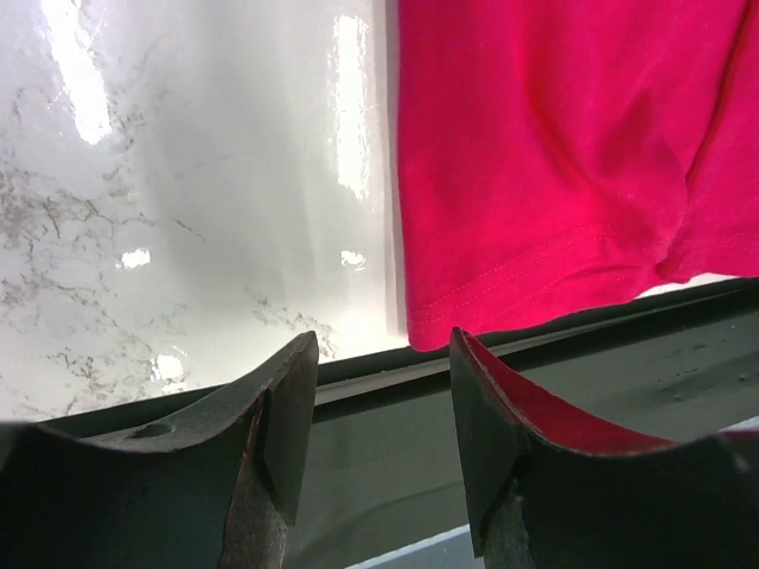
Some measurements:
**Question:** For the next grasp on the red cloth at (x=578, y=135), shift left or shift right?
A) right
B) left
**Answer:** A) right

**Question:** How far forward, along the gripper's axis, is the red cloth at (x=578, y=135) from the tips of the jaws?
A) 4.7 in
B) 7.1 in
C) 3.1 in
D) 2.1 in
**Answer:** D) 2.1 in

